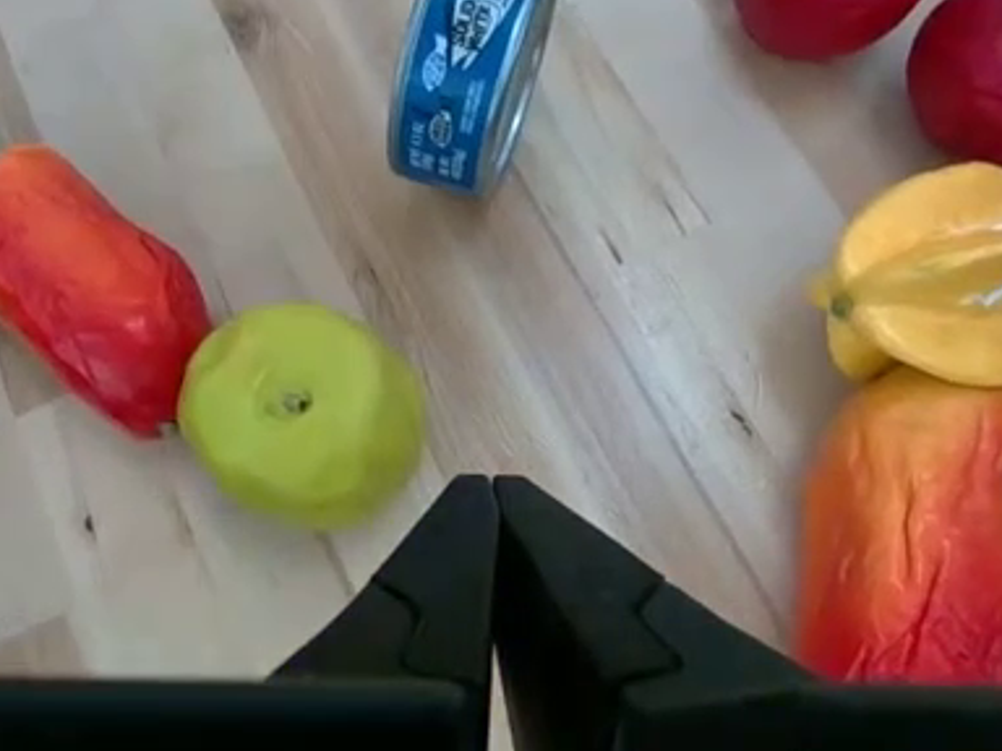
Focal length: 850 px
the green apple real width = 72 mm.
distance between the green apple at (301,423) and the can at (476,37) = 126 mm.
